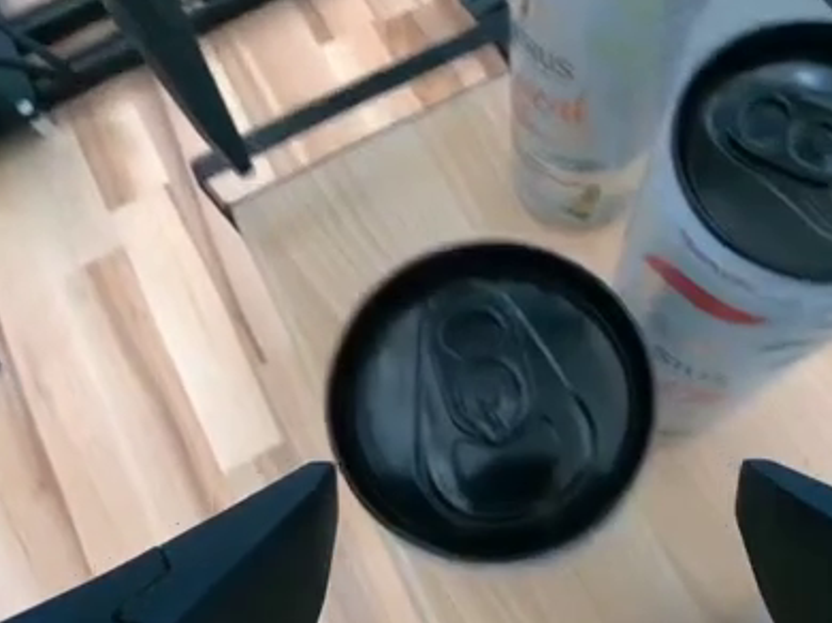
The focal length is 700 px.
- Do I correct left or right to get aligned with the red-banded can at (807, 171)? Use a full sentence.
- The side of the gripper that the red-banded can at (807, 171) is on is the right.
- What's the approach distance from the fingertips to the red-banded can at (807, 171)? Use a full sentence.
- Measured along the approach axis, the fingertips are short of the red-banded can at (807, 171) by 3.2 centimeters.
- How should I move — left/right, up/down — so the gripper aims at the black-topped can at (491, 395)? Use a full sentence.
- The planar move that aligns the end effector with the black-topped can at (491, 395) is 0.9 centimeters to the left and 1.1 centimeters up.
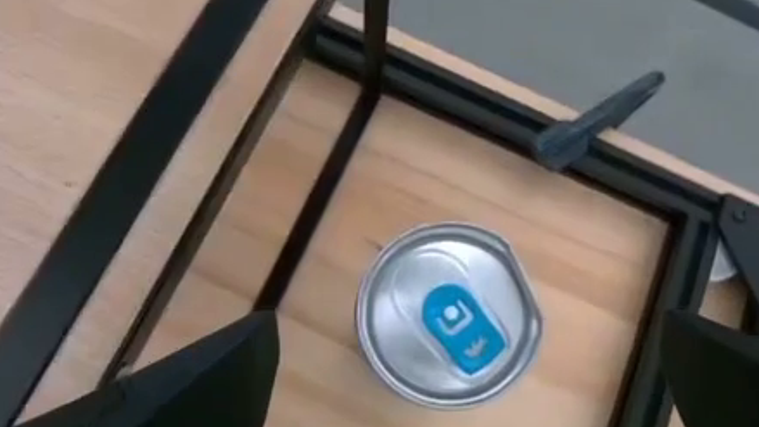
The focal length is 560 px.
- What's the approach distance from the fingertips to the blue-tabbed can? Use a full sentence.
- Measured along the approach axis, the fingertips are short of the blue-tabbed can by 4.1 centimeters.
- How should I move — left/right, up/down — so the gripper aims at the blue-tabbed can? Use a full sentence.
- The planar move that aligns the end effector with the blue-tabbed can is 0.4 centimeters to the left and 2.5 centimeters down.
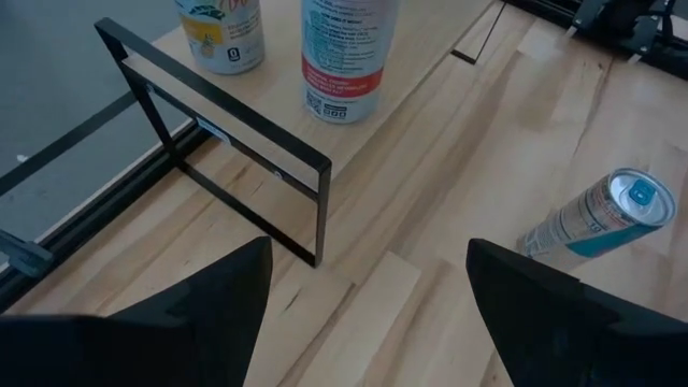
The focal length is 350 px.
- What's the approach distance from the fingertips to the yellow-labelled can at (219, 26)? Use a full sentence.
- Measured along the approach axis, the fingertips are short of the yellow-labelled can at (219, 26) by 16.2 centimeters.
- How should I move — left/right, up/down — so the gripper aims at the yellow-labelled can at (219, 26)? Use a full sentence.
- The planar move that aligns the end effector with the yellow-labelled can at (219, 26) is 9.6 centimeters to the left and 8.4 centimeters up.
